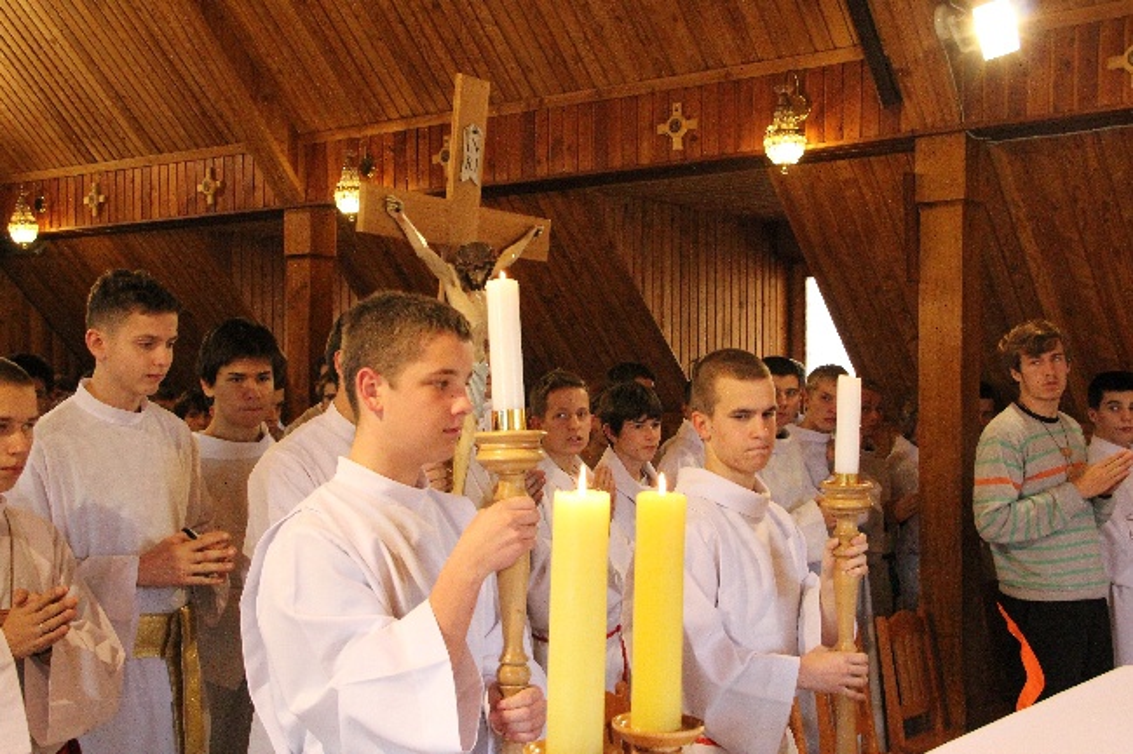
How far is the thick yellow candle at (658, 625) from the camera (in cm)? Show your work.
Opposite edges: (660, 489), (655, 732)
Physical size ≈ 20.7 cm
Apparent size = sqrt((660 - 655)^2 + (732 - 489)^2) = 243 px
Focal length ≈ 1300 px
Depth = focal length * physical size / apparent size = 1300 * 20.7 / 243 = 110.7 cm
